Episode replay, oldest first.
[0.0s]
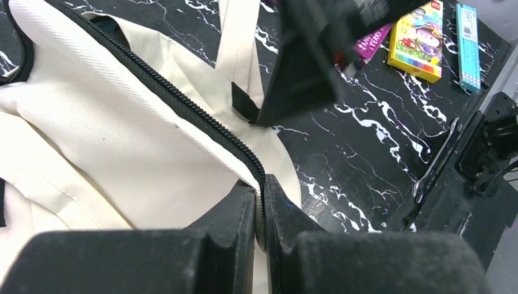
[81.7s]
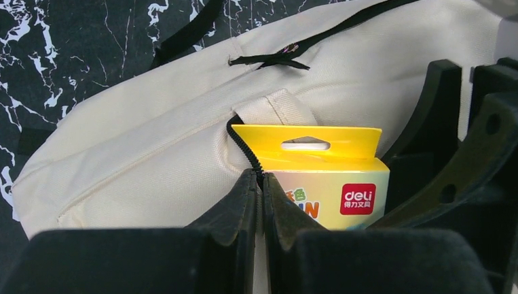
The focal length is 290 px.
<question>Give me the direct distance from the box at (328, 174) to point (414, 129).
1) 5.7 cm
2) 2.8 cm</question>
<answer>1</answer>
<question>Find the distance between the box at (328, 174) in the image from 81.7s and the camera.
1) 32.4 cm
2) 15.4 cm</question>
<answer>2</answer>
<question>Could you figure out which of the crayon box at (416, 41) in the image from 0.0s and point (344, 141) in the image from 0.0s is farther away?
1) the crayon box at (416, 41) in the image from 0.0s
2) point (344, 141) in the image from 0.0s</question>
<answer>1</answer>
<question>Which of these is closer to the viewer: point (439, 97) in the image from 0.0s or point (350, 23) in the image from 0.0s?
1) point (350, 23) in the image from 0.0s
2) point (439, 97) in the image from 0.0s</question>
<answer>1</answer>
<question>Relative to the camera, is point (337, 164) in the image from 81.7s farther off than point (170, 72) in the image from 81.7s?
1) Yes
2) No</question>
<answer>2</answer>
